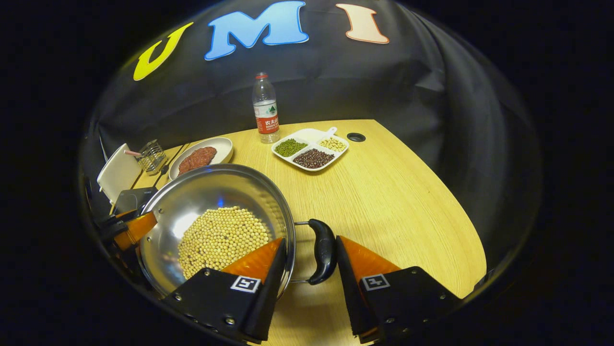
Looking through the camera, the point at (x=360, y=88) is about 41.5 centimetres away.
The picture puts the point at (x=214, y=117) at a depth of 42.8 centimetres.
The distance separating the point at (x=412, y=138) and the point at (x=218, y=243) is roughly 70.4 centimetres.
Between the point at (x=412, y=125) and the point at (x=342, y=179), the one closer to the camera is the point at (x=342, y=179).
